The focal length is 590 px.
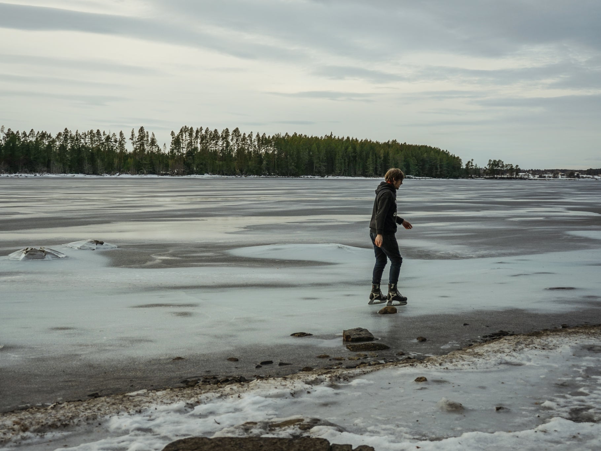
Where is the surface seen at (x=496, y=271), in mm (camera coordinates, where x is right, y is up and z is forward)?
(3677, -857, 11111)

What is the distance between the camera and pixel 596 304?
8140 millimetres

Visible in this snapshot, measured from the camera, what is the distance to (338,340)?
6363 millimetres

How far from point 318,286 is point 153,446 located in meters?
5.96

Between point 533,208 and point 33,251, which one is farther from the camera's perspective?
point 533,208

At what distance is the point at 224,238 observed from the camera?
16.2 metres

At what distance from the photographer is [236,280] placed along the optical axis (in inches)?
391

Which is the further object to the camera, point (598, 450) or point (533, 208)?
point (533, 208)

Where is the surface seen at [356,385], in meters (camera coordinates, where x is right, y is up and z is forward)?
(0.46, -1.32, 4.86)

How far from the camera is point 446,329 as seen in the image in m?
6.84

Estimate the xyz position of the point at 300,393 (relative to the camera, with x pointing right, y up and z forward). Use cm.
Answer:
(0, -133, 466)

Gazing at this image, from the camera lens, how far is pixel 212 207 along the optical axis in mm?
30786

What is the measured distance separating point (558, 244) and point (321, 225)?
25.8 feet

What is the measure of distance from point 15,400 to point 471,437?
3359mm

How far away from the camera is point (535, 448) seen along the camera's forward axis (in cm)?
372

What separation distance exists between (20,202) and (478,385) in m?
34.7

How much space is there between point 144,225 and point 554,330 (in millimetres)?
15365

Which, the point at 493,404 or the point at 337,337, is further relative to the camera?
the point at 337,337

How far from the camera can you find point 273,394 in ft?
15.2

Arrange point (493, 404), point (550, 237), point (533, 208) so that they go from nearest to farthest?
1. point (493, 404)
2. point (550, 237)
3. point (533, 208)

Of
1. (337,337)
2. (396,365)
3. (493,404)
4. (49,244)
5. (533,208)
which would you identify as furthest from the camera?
(533,208)

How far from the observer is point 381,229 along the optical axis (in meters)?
8.00

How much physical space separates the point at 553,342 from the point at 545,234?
12635 millimetres
